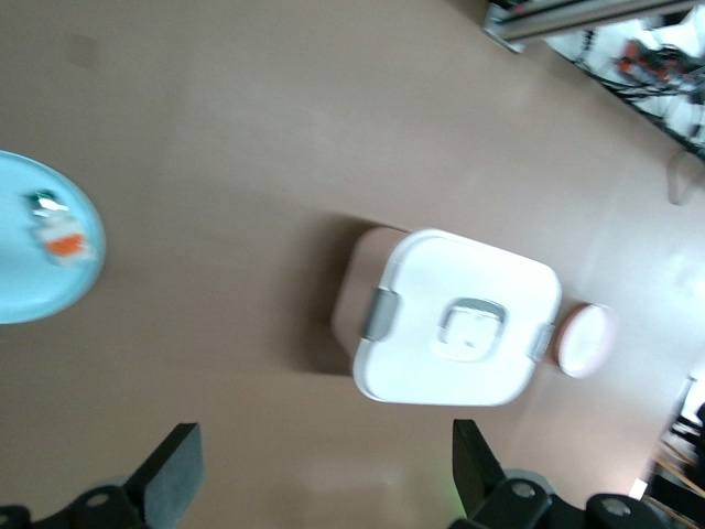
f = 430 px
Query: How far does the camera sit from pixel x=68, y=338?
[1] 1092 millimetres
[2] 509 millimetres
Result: 2
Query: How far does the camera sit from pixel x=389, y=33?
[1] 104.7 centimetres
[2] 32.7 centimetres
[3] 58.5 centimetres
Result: 3
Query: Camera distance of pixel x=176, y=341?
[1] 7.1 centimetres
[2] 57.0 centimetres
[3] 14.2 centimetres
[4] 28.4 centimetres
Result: 2
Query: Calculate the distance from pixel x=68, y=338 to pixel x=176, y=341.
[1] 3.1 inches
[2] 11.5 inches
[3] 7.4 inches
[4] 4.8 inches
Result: 4
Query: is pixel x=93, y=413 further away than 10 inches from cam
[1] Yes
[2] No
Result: 1
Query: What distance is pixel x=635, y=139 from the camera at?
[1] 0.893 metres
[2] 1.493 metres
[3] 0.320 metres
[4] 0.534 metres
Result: 1
